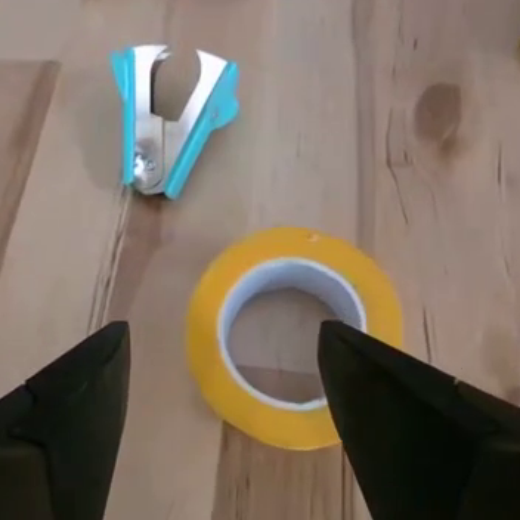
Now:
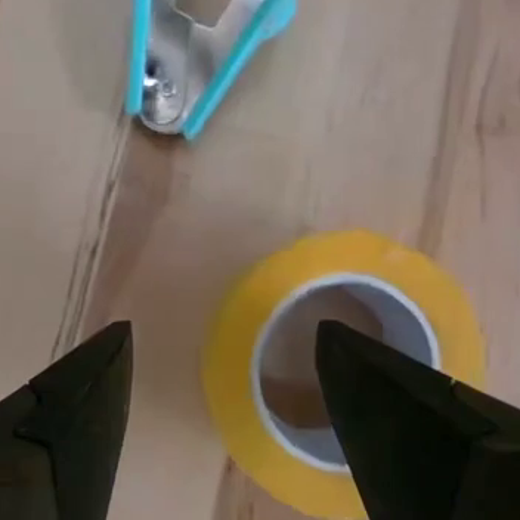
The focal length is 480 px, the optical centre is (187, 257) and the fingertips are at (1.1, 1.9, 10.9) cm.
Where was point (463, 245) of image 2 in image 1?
[394, 246]
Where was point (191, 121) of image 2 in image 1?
[168, 183]
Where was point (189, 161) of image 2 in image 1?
[174, 215]
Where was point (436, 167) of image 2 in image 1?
[360, 193]
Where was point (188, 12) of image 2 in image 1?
[160, 115]
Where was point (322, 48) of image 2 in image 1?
[262, 125]
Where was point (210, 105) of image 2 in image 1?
[181, 171]
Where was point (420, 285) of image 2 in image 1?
[339, 259]
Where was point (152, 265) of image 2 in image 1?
[151, 287]
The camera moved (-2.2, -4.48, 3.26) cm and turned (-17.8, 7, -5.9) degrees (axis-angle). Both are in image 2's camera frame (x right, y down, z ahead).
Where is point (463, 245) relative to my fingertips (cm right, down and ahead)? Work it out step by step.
In image 1: (394, 246)
Lens distortion: small
With the camera's turn undone = (394, 246) rotated by (17.8, -7, 5.9) degrees = (343, 114)
Parallax in y = 114 - 245 = -131 px
Pixels from centre = 114 - 257 = -143 px
Depth = (focal length × move down - pixels from centre × move ahead) / parallax = (480 × (-4.48) - (-143) × 3.26) / (-131) = (-2150.4 - (-466.18)) / (-131) = -1684.22 / (-131) = 12.9 cm
Right of the camera = (x - centre x) × depth / focal length = (463 - 187) × 12.9 / 480 = 7.4 cm
Down from the camera = (y - centre y) × depth / focal length = (245 - 257) × 12.9 / 480 = -0.3 cm
Offset = (right, down, depth) - fingertips = (7.4, -0.3, 12.9) - (1.1, 1.9, 10.9) = (6.3, -2.2, 2.0) cm
Between the fingers? no
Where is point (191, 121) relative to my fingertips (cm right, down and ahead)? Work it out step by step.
In image 1: (168, 183)
Lens distortion: small
With the camera's turn undone = (168, 183) rotated by (17.8, -7, 5.9) degrees = (120, 10)
Parallax in y = 10 - 121 = -111 px
Pixels from centre = 10 - 257 = -247 px
Depth = (focal length × move down - pixels from centre × move ahead) / parallax = (480 × (-4.48) - (-247) × 3.26) / (-111) = (-2150.4 - (-805.22)) / (-111) = -1345.18 / (-111) = 12.1 cm
Right of the camera = (x - centre x) × depth / focal length = (191 - 187) × 12.1 / 480 = 0.1 cm
Down from the camera = (y - centre y) × depth / focal length = (121 - 257) × 12.1 / 480 = -3.4 cm
Offset = (right, down, depth) - fingertips = (0.1, -3.4, 12.1) - (1.1, 1.9, 10.9) = (-1.0, -5.3, 1.2) cm
Between the fingers? no
